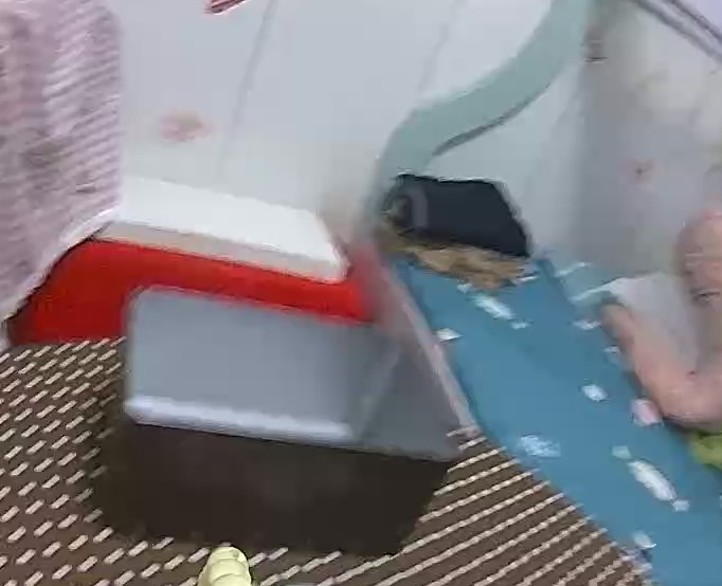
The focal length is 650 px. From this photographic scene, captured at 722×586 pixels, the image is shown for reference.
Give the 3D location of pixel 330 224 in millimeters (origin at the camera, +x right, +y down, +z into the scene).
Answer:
(-75, -181, 1732)

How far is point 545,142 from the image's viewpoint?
1.73m

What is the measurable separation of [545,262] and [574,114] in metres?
0.45

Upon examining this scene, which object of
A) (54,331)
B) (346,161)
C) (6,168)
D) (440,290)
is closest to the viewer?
(6,168)

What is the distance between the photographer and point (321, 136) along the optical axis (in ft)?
5.29

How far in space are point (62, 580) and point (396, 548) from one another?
0.511ft

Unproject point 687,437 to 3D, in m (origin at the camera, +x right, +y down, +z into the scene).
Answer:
(0.749, 0.273, 1.330)

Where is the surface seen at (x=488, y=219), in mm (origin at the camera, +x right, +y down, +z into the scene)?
(302, -182, 1534)

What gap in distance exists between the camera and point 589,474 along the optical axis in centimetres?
102.8

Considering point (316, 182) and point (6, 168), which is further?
point (316, 182)

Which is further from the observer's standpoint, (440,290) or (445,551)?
(440,290)

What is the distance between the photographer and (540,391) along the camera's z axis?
120.6 centimetres

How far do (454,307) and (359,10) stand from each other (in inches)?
28.96

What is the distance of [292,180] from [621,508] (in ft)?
3.58

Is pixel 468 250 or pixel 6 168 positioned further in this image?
pixel 468 250

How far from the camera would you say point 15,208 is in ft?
2.86

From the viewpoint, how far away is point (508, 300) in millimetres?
1533

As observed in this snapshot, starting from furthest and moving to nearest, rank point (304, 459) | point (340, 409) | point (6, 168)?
point (6, 168) > point (340, 409) > point (304, 459)

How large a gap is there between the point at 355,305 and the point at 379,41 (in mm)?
653

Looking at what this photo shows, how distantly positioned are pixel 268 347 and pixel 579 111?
1.64 m

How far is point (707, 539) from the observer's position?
1022mm

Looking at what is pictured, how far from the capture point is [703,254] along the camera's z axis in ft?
4.80

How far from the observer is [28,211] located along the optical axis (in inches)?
37.78
